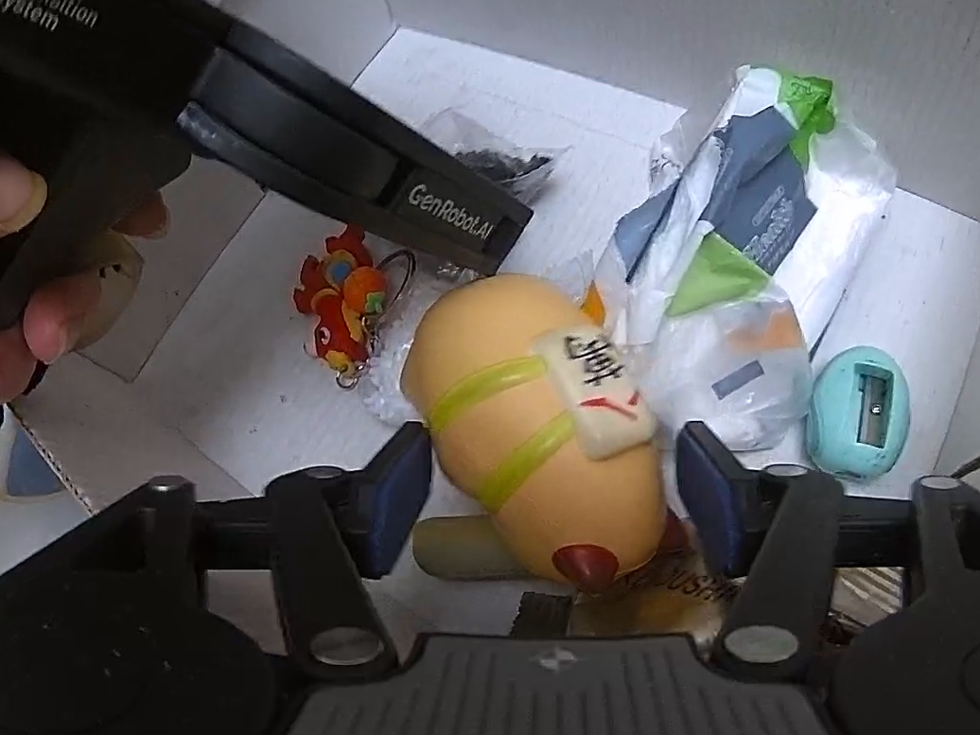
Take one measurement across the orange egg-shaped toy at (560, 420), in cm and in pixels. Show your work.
True size: about 3.7 cm
Endpoints: (451, 481), (632, 381)
Size in the image = sqrt((632 - 451)^2 + (481 - 381)^2) = 207 px
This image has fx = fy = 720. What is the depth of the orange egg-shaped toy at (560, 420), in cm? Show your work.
Depth = focal length * true size / size in the image = 720 * 3.7 / 207 = 12.9 cm
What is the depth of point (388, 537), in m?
0.093
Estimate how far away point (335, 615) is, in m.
0.062
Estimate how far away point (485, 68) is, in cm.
28.2
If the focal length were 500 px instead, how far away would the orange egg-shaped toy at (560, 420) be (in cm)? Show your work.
Depth = focal length * true size / size in the image = 500 * 3.7 / 207 = 8.9 cm
